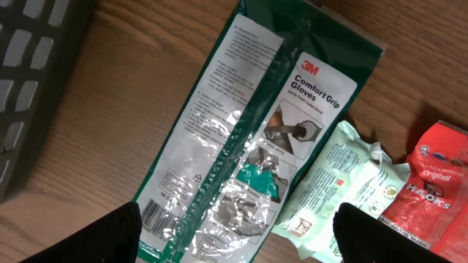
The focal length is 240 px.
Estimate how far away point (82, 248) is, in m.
0.061
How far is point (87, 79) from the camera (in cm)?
23.7
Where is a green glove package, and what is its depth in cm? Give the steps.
Position in the image: (289, 66)
Edge pixels: (184, 105), (299, 176)
Apparent size = sqrt((299 - 184)^2 + (176 - 105)^2) = 135 px
Actual size: about 12.8 cm
Distance = focal length * actual size / apparent size = 240 * 12.8 / 135 = 22.8 cm
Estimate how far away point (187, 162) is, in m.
0.229
